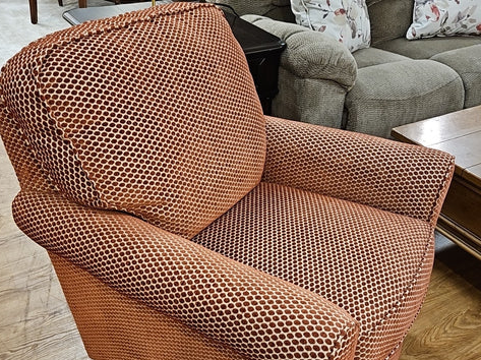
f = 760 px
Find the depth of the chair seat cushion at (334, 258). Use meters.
1.639 m
